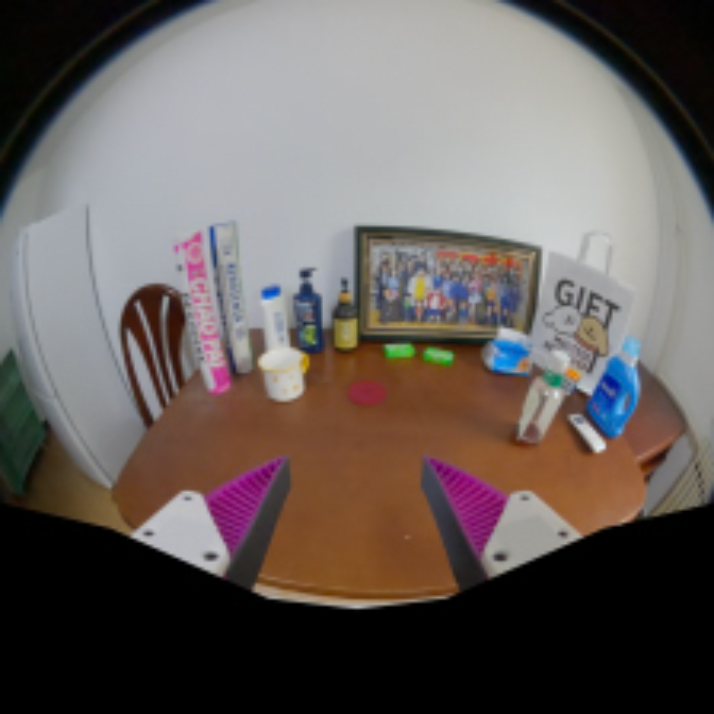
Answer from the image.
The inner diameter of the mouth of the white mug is 9 centimeters.
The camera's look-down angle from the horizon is 31°.
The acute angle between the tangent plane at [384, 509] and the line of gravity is 90°.
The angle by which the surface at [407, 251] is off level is 79°.
